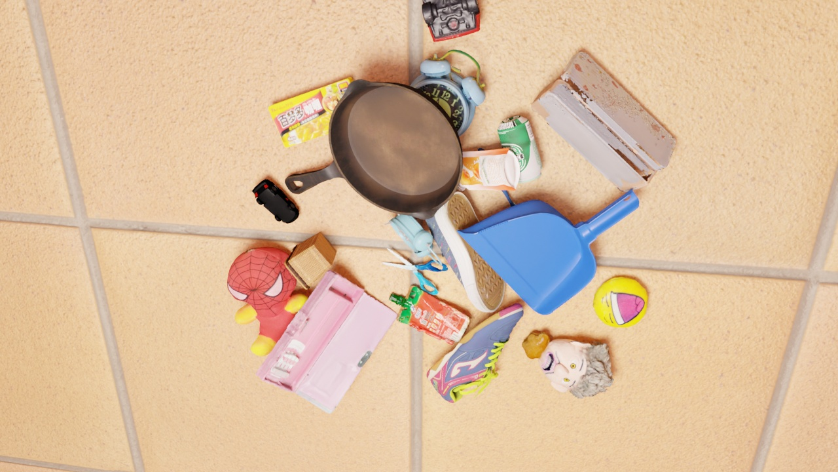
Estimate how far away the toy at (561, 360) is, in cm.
109.6
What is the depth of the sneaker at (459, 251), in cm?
105.1
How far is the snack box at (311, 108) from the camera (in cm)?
100.9
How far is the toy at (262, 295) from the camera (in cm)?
112.6
